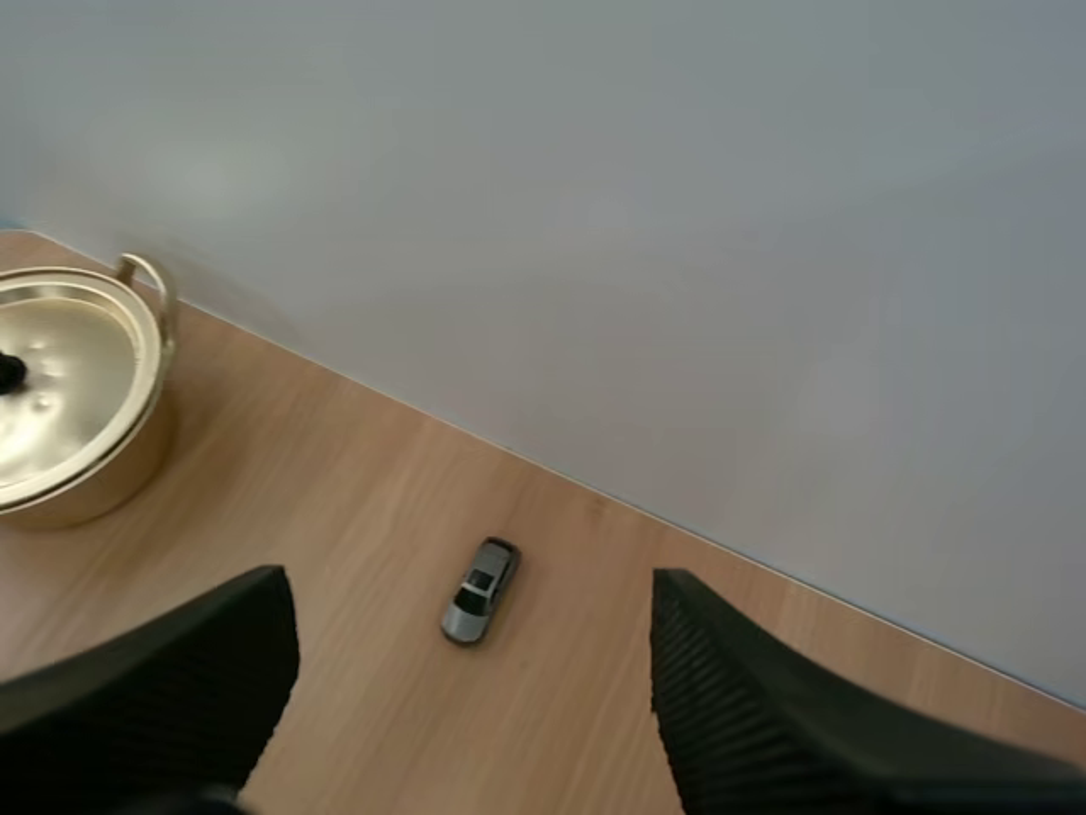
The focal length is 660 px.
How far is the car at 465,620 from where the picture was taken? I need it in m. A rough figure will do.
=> 0.38
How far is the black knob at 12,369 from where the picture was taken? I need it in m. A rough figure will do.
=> 0.37
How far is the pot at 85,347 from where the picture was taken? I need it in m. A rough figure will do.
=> 0.40
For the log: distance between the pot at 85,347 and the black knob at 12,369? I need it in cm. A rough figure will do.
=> 4
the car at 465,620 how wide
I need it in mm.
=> 25
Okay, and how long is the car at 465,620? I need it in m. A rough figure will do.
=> 0.06
